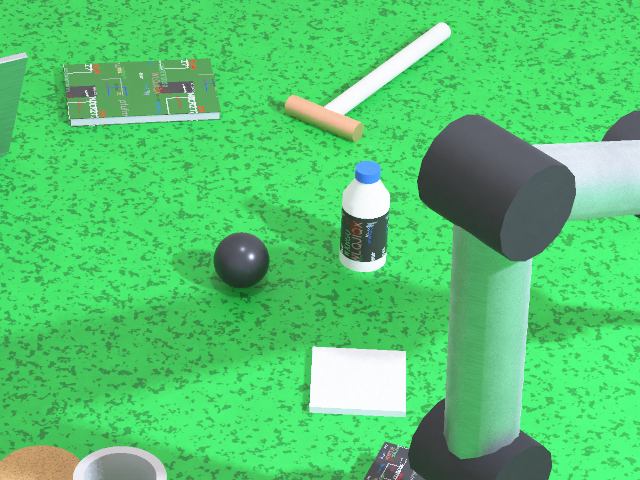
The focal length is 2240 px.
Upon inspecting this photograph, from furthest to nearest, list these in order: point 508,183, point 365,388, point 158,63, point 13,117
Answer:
1. point 158,63
2. point 13,117
3. point 365,388
4. point 508,183

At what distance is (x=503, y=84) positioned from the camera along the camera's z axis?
3073 mm

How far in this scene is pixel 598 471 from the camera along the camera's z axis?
95.78 inches

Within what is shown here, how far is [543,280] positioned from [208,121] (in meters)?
0.533

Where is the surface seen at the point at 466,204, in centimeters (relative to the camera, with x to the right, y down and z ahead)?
(13.0, -3.2, 199.4)

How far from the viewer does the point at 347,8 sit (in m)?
3.226

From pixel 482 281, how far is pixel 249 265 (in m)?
0.627

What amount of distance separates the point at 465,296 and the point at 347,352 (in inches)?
20.22

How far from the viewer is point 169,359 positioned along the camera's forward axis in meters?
2.561

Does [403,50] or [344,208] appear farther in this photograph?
[403,50]

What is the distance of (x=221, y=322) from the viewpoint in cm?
262.0

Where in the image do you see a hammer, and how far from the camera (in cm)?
[364,88], 300.8 cm

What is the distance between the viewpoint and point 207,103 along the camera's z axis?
2.981 metres

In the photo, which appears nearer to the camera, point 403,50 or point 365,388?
point 365,388

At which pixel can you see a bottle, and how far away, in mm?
(364, 220), 2666 mm

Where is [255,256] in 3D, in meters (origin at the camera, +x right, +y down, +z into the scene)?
(-0.076, 0.019, 2.637)

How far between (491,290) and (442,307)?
60.5cm

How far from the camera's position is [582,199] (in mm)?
2085

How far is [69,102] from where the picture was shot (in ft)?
9.744
